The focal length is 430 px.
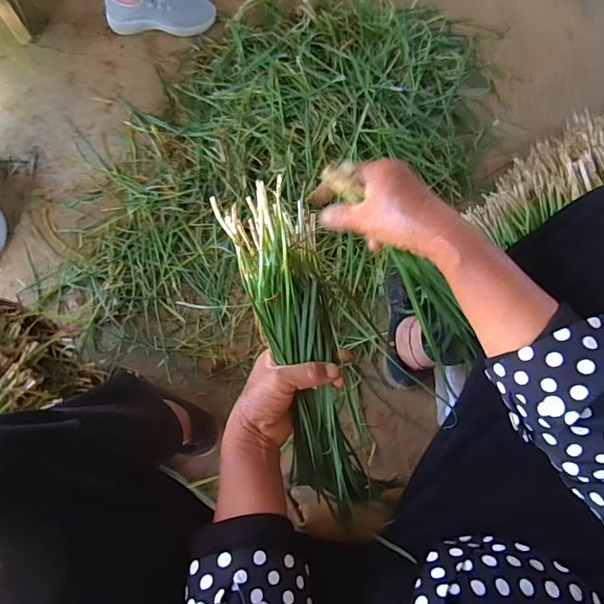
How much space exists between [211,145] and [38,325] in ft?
1.515

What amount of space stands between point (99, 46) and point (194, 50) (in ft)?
0.687

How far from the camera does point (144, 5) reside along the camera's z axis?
872mm

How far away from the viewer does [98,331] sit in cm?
79.3

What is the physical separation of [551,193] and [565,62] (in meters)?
0.477

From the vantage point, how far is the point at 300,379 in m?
0.408

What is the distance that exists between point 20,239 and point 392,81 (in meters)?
0.778

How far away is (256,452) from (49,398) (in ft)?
1.081

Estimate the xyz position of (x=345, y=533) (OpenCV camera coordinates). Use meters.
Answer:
(0.043, 0.229, 0.428)

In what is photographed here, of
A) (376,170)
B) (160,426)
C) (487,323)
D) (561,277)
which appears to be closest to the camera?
(487,323)

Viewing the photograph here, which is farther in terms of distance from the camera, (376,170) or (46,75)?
(46,75)

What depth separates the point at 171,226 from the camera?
2.749ft

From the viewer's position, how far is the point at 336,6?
2.926 feet

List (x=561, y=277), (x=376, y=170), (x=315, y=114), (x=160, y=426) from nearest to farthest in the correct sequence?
(x=376, y=170) < (x=561, y=277) < (x=160, y=426) < (x=315, y=114)

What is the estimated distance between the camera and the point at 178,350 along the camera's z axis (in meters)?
0.783

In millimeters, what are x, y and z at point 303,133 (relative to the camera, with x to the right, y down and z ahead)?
(3, -300, 768)

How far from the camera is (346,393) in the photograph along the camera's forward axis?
0.765m

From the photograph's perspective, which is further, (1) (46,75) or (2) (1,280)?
(1) (46,75)

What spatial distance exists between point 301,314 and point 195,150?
0.579m

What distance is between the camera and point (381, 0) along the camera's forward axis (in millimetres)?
853

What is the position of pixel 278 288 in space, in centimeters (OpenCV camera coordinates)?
(-2.2, -1.3, 41.3)

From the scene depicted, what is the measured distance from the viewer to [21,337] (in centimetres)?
59.9

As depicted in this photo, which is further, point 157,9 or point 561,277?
point 157,9
